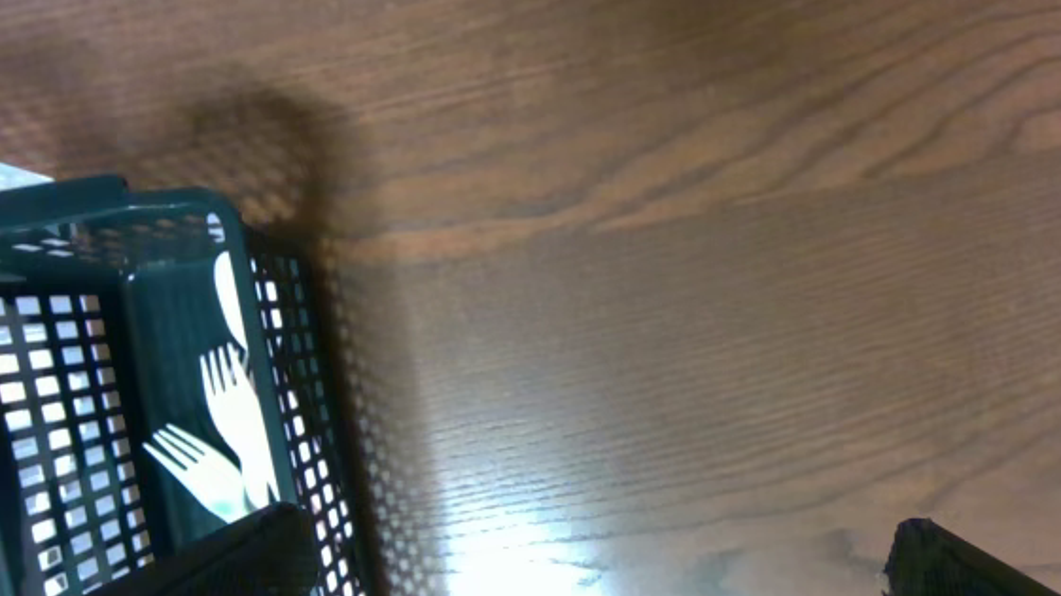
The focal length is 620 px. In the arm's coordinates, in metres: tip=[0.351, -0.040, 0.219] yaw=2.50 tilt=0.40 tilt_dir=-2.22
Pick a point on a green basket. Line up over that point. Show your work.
Green basket: pixel (112, 320)
Going straight down, the gripper lands at: (597, 386)
Error right in the picture ~ -0.248 m
Error up in the picture ~ 0.034 m
Picture right, in the arm's axes = (cos(yaw), sin(yaw)) = (cos(2.50), sin(2.50)) = (-0.801, 0.598)
Picture up, in the arm's axes = (-sin(yaw), cos(yaw)) = (-0.598, -0.801)
Move = error right * picture right + error up * picture up = -0.248 * (-0.801, 0.598) + 0.034 * (-0.598, -0.801) = (0.178, -0.176) m
Target = tip + move = (0.351, -0.040) + (0.178, -0.176) = (0.529, -0.216) m
Length of the move = sqrt(0.178**2 + (-0.176)**2) = 0.250 m
Already lined up (within 0.02 m)? 0.250 >= 0.02, so no
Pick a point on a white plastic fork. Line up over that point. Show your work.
White plastic fork: pixel (195, 462)
Going straight down, the gripper lands at: (597, 386)
Error right in the picture ~ -0.206 m
Error up in the picture ~ -0.039 m
Picture right, in the arm's axes = (cos(yaw), sin(yaw)) = (cos(2.50), sin(2.50)) = (-0.801, 0.598)
Picture up, in the arm's axes = (-sin(yaw), cos(yaw)) = (-0.598, -0.801)
Move = error right * picture right + error up * picture up = -0.206 * (-0.801, 0.598) + (-0.039) * (-0.598, -0.801) = (0.188, -0.092) m
Target = tip + move = (0.351, -0.040) + (0.188, -0.092) = (0.539, -0.132) m
Length of the move = sqrt(0.188**2 + (-0.092)**2) = 0.209 m
Already lined up (within 0.02 m)? 0.209 >= 0.02, so no
